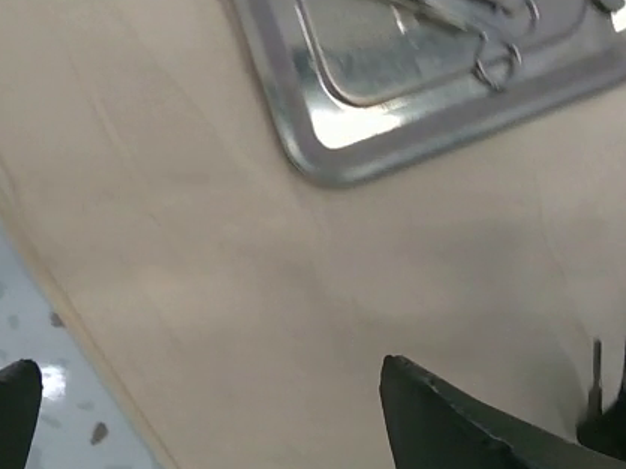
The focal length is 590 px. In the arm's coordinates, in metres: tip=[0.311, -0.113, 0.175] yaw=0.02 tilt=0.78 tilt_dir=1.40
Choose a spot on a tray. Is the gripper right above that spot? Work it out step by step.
Tray: pixel (372, 89)
Spot straight below the gripper: (168, 292)
Error right in the image: about 0.111 m
Error up in the image: about 0.109 m
Image right, in the arm's axes = (cos(yaw), sin(yaw)) = (cos(0.02), sin(0.02)) = (1.000, 0.020)
Image up, in the arm's axes = (-sin(yaw), cos(yaw)) = (-0.020, 1.000)
Move = error right * image right + error up * image up = 0.111 * (1.000, 0.020) + 0.109 * (-0.020, 1.000) = (0.109, 0.111) m
Target = tip + move = (0.311, -0.113) + (0.109, 0.111) = (0.420, -0.002) m
Distance to move = sqrt(0.109^2 + 0.111^2) = 0.156 m
Lined up (within 0.02 m)? 0.156 >= 0.02, so no
